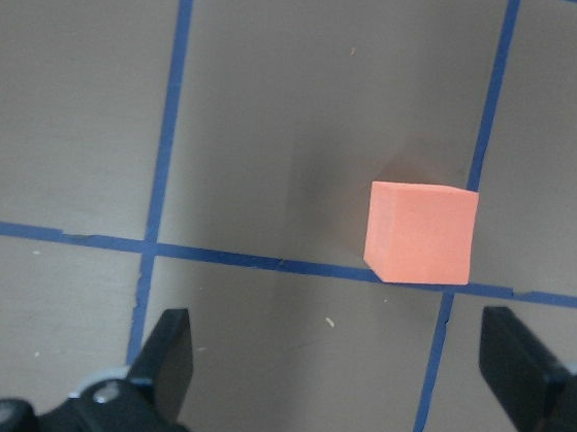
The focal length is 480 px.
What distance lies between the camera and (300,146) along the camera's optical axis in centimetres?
36.5

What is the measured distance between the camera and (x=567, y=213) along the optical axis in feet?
1.28

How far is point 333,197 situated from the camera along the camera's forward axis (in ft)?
1.22

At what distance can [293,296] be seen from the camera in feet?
1.25

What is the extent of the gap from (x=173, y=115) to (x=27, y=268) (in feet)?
0.52

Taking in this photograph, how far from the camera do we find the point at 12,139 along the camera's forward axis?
34.8 centimetres

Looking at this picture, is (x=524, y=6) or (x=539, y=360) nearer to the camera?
(x=539, y=360)

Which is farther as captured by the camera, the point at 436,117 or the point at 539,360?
the point at 436,117

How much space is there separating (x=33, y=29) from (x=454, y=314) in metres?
0.38

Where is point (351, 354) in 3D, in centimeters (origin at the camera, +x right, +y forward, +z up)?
(5.1, 39.4, -11.2)

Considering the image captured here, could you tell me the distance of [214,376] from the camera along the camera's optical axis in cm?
38.7

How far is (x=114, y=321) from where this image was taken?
14.73 inches

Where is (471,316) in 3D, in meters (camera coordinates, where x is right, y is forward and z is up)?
(0.151, 0.398, -0.083)

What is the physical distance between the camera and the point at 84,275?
0.37 meters

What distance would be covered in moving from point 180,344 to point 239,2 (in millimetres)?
283

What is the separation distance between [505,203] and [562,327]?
0.12m

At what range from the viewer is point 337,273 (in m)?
0.38

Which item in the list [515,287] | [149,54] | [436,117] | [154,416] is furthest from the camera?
[515,287]

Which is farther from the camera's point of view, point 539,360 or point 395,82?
point 395,82

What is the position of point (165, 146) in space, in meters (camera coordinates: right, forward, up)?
(-0.090, 0.357, 0.051)

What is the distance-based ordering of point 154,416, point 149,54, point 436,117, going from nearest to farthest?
point 154,416 < point 149,54 < point 436,117

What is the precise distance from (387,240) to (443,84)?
136mm

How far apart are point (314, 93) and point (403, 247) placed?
13.3 centimetres
